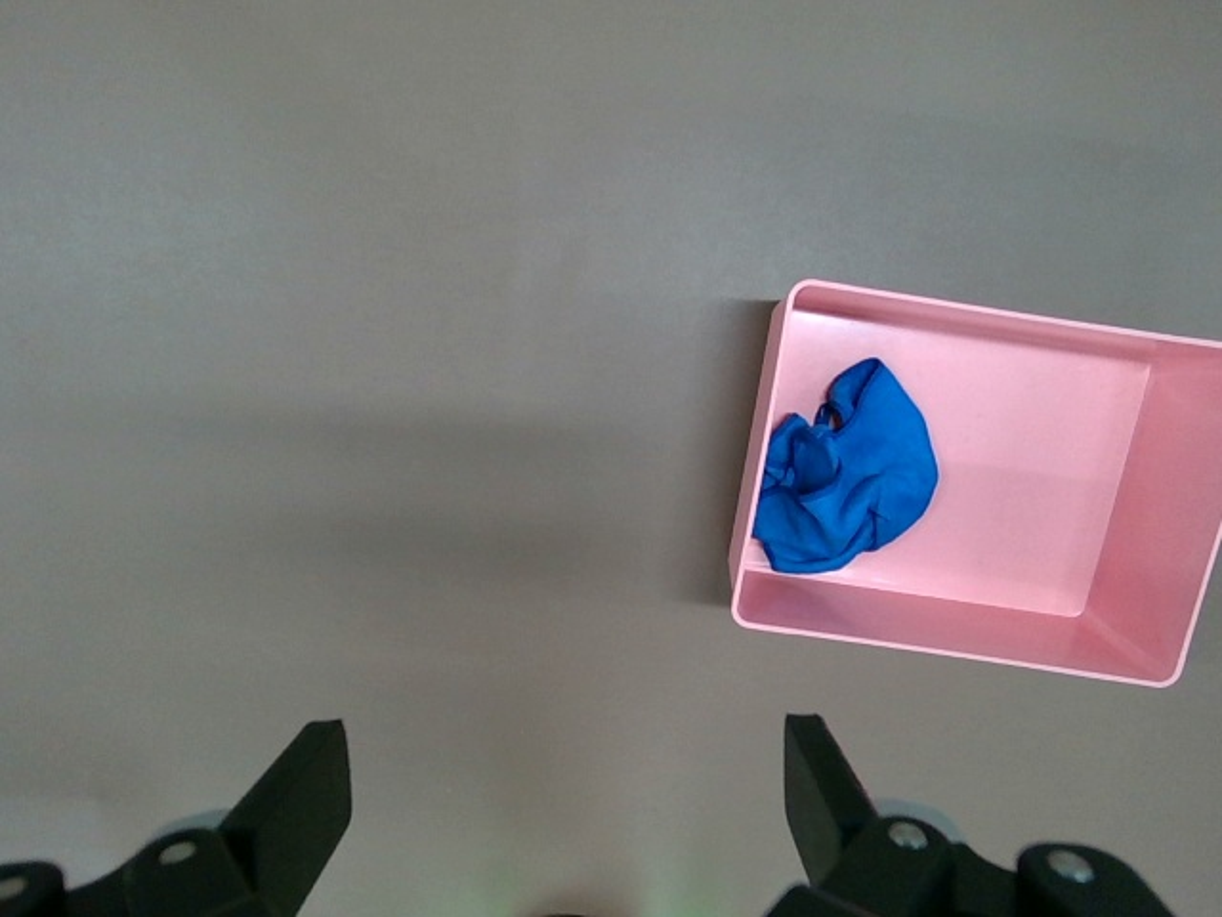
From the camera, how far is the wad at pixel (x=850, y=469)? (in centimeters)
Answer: 57.6 cm.
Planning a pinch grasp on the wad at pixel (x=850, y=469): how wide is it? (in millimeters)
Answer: 161 mm.
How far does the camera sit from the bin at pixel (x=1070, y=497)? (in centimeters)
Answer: 60.0 cm.
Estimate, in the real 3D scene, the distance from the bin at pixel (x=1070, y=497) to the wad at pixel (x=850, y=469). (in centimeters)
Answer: 19.2 cm.
